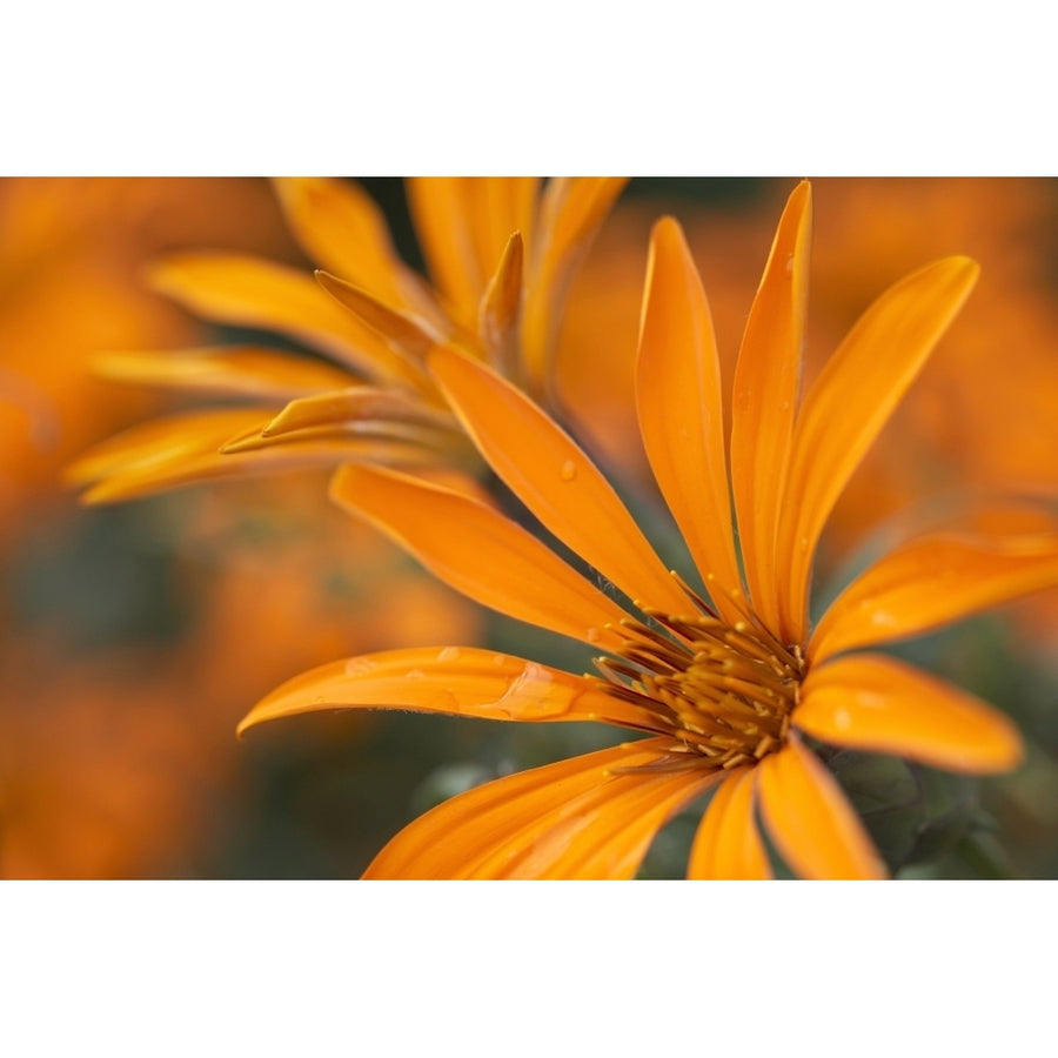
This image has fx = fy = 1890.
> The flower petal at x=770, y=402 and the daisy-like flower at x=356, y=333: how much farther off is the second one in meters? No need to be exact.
0.02 m
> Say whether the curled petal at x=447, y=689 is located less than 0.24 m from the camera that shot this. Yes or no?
yes
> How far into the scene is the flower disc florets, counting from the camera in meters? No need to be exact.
0.13 m
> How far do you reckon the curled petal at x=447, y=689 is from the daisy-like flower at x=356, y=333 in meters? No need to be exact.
0.03 m
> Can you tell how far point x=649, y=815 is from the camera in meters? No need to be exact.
0.13 m
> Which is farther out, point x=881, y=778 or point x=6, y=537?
point x=6, y=537
